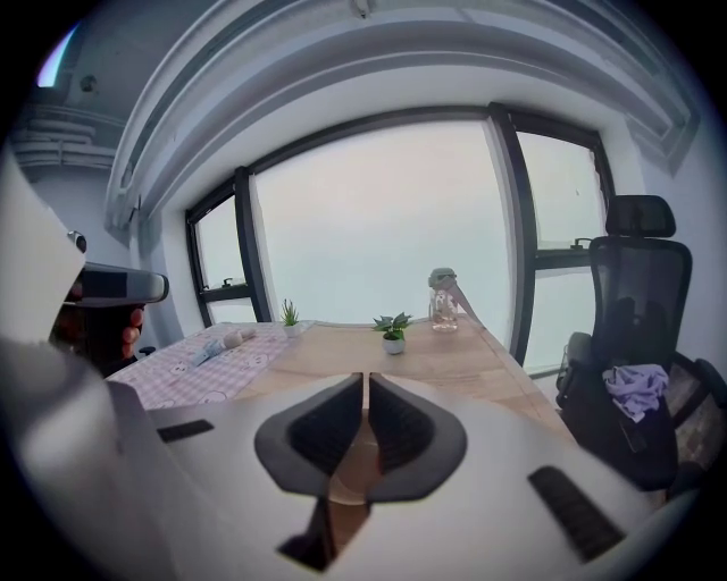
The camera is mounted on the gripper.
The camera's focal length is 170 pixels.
The spot at (495,228) vs the spot at (252,308): is the first one farther from the camera? (Y/N)
=> N
Looking at this photo, is the spot at (233,359) or the spot at (318,252) farther from where the picture was taken?
=> the spot at (318,252)
Checking: how far is the spot at (328,218) from my camera right now (cm)?
=> 95 cm
Report the depth value at the spot at (392,285). (Unit: cm)
=> 95 cm
Depth estimate for the spot at (275,279), please. (Unit: cm)
=> 113 cm
The spot at (318,252) from the spot at (328,218), distance (cm)?
=> 21 cm
Taking depth into account, what's the distance between the spot at (495,228) and the spot at (233,359) (cm)?
=> 130 cm
how far apart the spot at (275,279) and the spot at (392,285)
(Unit: cm)
=> 82 cm
